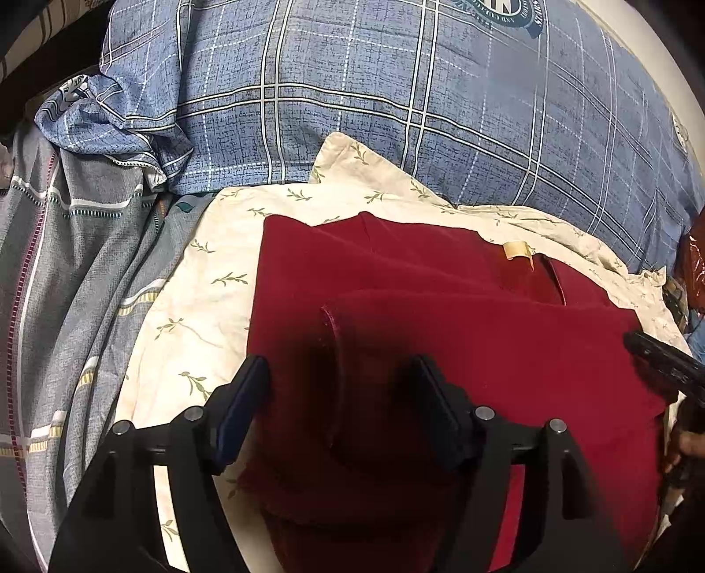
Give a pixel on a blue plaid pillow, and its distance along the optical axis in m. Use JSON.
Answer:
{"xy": [396, 110], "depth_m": 0.222}

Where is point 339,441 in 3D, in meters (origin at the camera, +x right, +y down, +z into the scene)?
(0.000, 0.058, 0.092)

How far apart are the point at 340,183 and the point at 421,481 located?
0.774 ft

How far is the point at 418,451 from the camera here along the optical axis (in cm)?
9.2

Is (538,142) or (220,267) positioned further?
(538,142)

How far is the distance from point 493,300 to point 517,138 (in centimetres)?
22.8

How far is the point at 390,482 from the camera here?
0.287ft

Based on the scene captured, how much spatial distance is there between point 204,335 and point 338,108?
0.230 m

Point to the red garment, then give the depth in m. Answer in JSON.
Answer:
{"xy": [441, 309], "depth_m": 0.121}

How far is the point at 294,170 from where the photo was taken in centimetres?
26.9

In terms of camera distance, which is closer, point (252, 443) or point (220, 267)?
point (252, 443)

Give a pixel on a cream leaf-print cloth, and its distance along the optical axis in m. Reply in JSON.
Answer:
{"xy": [212, 281], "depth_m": 0.165}

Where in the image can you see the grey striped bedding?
(66,246)

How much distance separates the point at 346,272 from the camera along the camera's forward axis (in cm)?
12.6

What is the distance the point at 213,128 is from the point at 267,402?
0.277 meters

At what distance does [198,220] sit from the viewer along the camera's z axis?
0.691 feet

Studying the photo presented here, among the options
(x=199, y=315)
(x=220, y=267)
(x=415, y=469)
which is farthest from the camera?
(x=220, y=267)

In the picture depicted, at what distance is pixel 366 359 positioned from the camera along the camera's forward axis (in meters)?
0.102

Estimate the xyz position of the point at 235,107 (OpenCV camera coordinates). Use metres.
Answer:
(-0.107, -0.185, 0.218)

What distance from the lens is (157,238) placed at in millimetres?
210

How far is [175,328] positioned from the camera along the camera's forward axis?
0.453ft
